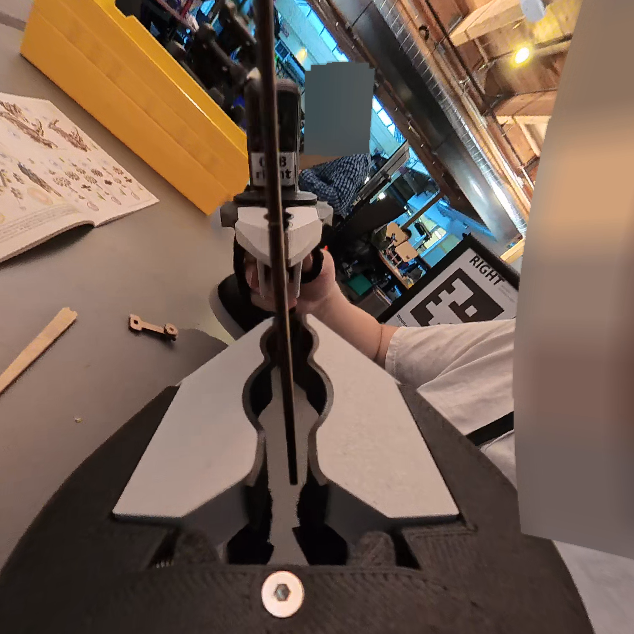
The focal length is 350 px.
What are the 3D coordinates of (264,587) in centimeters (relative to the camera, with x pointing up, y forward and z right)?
(-4.0, 4.7, -0.8)

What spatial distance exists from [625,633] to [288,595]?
1.007 ft

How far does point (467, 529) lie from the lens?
0.198 ft

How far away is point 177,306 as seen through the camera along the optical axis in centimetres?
30.8

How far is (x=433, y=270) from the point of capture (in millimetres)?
902

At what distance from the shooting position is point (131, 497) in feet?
0.203

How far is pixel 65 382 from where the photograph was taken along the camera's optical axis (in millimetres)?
175

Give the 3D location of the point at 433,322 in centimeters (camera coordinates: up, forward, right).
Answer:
(-2.2, 86.1, 27.2)

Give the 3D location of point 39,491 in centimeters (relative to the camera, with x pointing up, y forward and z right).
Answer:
(-7.4, 13.2, -11.6)

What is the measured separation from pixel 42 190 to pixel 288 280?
0.185m

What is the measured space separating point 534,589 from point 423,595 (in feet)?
0.062

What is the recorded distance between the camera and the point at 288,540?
0.714 ft

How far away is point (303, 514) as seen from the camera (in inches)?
9.49

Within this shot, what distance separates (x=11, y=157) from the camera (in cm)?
24.7

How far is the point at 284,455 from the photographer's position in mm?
279
